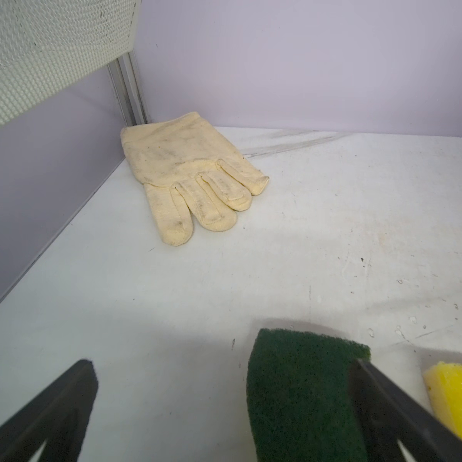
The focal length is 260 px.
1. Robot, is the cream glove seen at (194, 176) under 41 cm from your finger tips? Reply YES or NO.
YES
